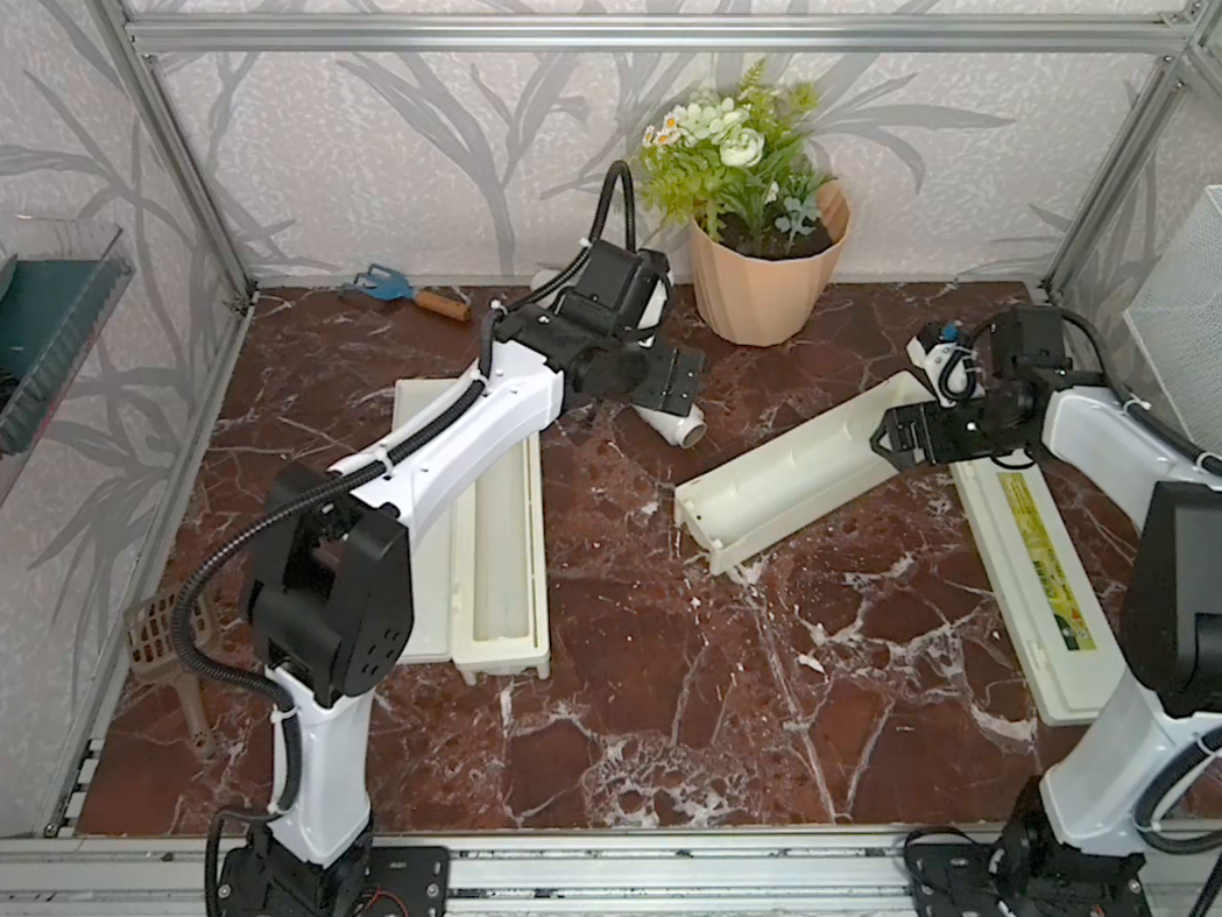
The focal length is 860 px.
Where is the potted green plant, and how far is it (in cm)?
(733, 164), 94.1 cm
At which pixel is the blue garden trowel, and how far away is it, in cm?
(375, 282), 123.8 cm
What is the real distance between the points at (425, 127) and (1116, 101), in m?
0.854
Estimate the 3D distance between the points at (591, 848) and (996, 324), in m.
0.618
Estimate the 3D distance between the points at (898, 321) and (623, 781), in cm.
71.0
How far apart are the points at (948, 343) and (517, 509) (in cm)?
48.3
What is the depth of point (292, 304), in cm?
119.9
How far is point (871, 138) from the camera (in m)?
1.099
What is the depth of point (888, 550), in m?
0.970
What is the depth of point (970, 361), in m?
0.872
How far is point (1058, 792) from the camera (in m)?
0.652
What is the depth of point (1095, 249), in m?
1.177
